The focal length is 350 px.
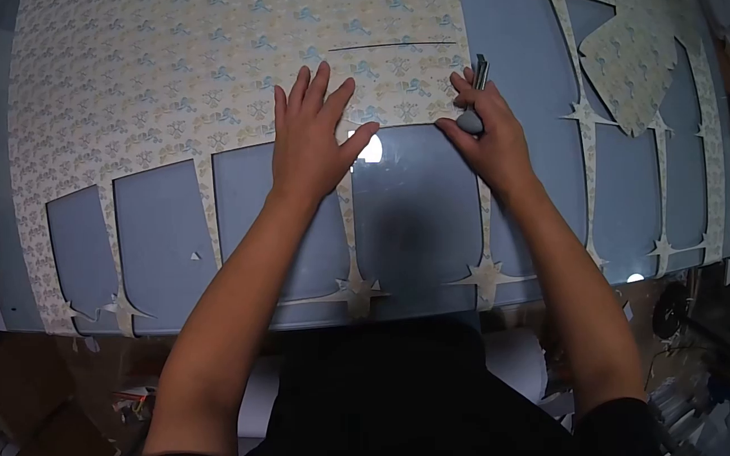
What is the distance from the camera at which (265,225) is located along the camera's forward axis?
363 mm

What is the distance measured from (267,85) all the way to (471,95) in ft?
0.832

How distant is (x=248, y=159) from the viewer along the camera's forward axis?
0.442 m

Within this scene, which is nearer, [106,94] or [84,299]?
[106,94]

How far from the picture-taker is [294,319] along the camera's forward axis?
470 mm

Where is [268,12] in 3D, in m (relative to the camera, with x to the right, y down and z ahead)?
(-0.122, -0.300, 0.396)

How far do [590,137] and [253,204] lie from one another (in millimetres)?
507

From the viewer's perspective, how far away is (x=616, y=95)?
0.419m

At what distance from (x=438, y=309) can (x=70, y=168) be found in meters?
0.630

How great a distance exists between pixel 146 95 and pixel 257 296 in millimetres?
351

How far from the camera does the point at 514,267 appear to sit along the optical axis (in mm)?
462

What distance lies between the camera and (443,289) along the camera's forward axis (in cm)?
46.3

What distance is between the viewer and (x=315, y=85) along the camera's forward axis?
39.3 cm

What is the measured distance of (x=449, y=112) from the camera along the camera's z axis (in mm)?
424

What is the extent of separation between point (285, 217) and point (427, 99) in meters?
0.234

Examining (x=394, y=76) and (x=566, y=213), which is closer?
(x=394, y=76)

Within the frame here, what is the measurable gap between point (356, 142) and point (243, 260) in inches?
7.52

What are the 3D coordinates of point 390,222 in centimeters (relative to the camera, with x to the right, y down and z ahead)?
(3.3, -0.7, 44.9)

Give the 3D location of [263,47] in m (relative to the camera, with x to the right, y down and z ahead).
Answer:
(-0.128, -0.247, 0.406)

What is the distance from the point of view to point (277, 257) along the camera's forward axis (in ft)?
1.166
